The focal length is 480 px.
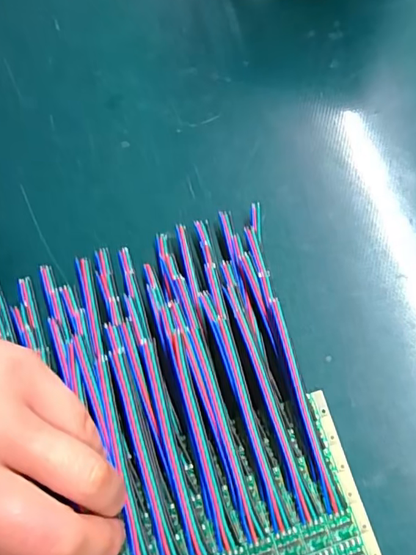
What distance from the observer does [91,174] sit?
0.883 feet

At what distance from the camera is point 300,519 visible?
193 mm

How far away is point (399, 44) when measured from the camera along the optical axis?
0.876 ft

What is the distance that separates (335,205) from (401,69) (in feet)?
0.289

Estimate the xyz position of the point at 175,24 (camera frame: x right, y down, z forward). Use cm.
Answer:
(-1.4, -13.9, 29.3)

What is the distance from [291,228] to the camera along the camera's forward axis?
24.3 cm

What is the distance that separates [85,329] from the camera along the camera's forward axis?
230 millimetres

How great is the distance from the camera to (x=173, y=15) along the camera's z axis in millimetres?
295

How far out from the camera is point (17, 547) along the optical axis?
0.144m

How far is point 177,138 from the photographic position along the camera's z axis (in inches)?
10.62

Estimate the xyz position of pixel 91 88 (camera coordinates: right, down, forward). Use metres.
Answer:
(-0.059, -0.099, 0.285)

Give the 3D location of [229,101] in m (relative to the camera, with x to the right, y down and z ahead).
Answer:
(0.015, -0.092, 0.271)

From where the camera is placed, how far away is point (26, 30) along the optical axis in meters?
0.303

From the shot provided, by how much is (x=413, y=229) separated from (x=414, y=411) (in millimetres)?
91

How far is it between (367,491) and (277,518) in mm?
44

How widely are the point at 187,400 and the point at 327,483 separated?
0.239 feet
